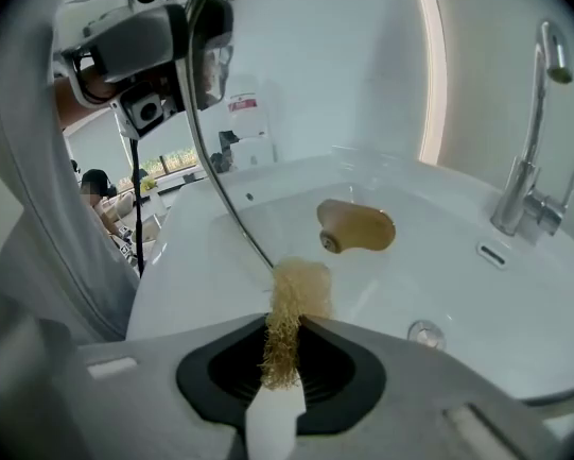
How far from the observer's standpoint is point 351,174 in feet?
1.24

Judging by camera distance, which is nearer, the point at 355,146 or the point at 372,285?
the point at 372,285

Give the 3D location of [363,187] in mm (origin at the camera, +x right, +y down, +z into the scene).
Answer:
(167, -94, 327)

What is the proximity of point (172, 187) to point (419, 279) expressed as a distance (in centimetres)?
437.8

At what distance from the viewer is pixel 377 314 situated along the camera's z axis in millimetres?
217

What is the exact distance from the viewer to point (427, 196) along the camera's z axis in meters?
0.23

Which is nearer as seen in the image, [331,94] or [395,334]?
[395,334]

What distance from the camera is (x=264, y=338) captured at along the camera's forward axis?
0.282 feet

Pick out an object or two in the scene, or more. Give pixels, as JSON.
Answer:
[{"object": "chrome faucet", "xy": [529, 147]}, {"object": "knob", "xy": [355, 225]}]

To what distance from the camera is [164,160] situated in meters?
3.12

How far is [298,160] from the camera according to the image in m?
0.48

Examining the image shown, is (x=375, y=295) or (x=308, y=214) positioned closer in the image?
(x=375, y=295)

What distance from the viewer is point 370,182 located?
0.33 m

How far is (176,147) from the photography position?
3075 mm

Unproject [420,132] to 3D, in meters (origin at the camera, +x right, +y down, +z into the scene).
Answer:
(0.340, -0.254, 0.303)

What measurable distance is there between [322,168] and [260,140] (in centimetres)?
91.3

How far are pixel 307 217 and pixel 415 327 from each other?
0.903 feet

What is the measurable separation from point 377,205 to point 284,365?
32.4 cm
